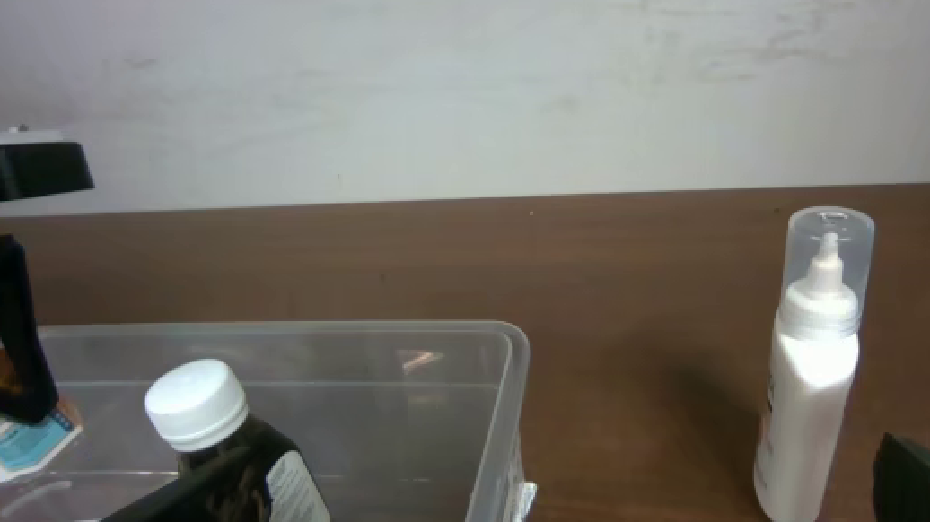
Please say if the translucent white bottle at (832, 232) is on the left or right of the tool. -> Right
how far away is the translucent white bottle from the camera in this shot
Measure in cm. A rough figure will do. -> 22 cm
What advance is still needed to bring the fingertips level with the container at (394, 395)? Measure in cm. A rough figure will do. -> 18 cm
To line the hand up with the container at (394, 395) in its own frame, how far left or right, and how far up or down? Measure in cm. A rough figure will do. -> Left: 8 cm, down: 12 cm
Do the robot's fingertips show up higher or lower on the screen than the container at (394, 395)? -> Lower
